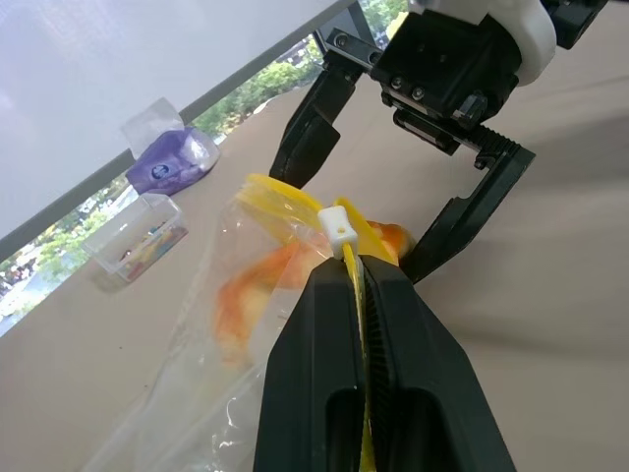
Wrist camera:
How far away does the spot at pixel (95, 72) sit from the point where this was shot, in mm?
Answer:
657 mm
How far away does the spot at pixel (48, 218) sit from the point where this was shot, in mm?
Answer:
634 mm
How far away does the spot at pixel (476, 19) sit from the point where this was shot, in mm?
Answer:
133 mm
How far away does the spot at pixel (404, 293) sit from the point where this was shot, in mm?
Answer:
76 mm
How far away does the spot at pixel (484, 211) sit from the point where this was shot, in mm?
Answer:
143 mm
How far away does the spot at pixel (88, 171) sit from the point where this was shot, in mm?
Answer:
672 mm
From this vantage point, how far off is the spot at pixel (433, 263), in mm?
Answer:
149 mm
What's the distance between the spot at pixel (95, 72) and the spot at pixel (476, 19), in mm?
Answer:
710 mm
